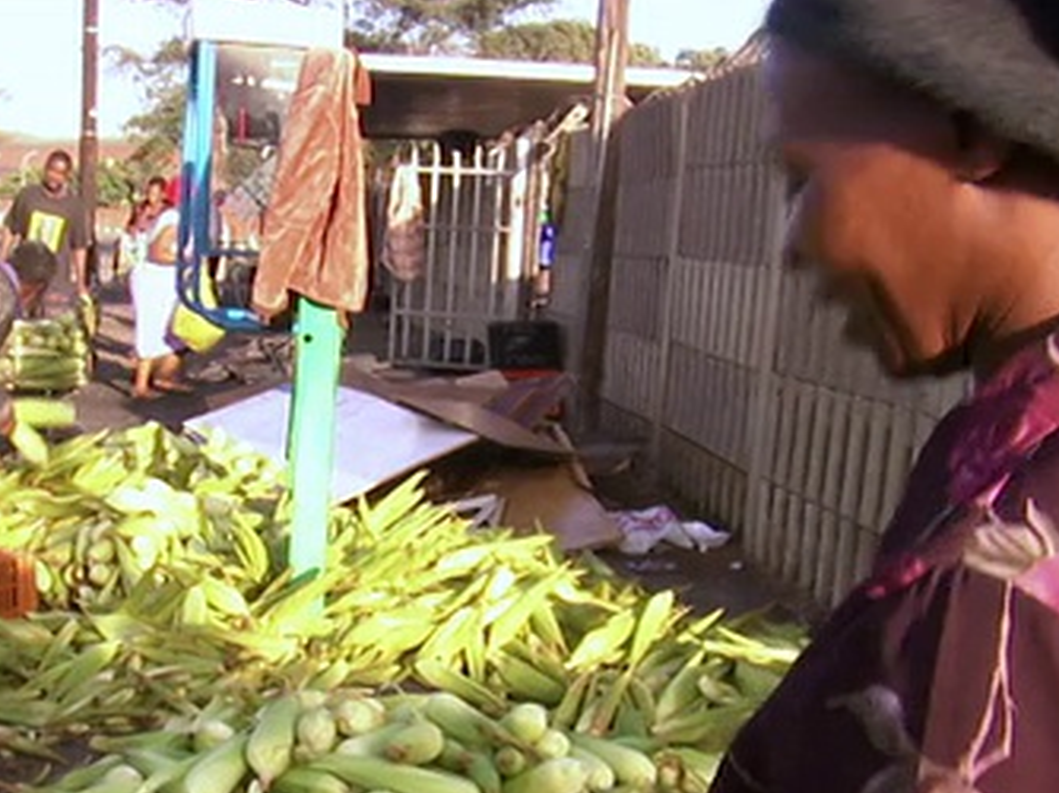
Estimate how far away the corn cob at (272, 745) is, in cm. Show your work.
Edges: (281, 696), (267, 784)
Actual size ≈ 18.5 cm
Apparent size = √((281 - 267)² + (784 - 696)²) = 89 px
Focal length ≈ 1490 px
Depth = focal length · actual size / apparent size = 1490 · 18.5 / 89 = 309.7 cm
